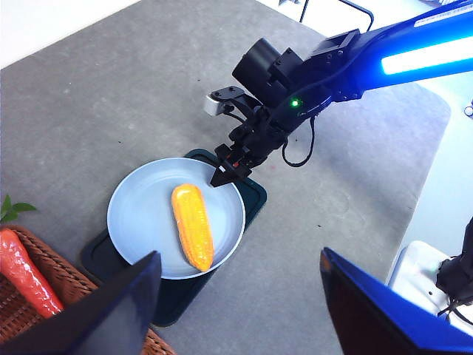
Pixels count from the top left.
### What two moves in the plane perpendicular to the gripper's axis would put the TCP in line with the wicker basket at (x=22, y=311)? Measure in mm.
Aligning the claw with the wicker basket at (x=22, y=311) in the tool frame takes 270 mm left and 227 mm down.

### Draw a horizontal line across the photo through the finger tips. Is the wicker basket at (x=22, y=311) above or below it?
In the photo, the wicker basket at (x=22, y=311) is below the finger tips.

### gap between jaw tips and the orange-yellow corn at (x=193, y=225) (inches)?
14.6 in from the fingertips.

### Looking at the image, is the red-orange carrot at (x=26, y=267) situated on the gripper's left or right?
Left.

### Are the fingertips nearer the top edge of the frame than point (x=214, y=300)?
Yes.

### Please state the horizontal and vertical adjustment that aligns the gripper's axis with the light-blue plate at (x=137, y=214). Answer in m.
To line the gripper up with the light-blue plate at (x=137, y=214) in its own frame, it should move 0.164 m left and 0.166 m down.

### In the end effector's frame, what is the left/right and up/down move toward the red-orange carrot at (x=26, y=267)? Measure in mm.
Aligning the claw with the red-orange carrot at (x=26, y=267) in the gripper's own frame takes 254 mm left and 165 mm down.

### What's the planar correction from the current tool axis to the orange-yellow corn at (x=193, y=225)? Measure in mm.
In the gripper's own frame, pointing the fingers straight at the orange-yellow corn at (x=193, y=225) calls for a shift of 72 mm left and 164 mm down.

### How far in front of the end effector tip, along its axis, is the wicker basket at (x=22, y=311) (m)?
Still 0.224 m.

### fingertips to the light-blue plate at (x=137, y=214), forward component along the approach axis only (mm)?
That'd be 365 mm.

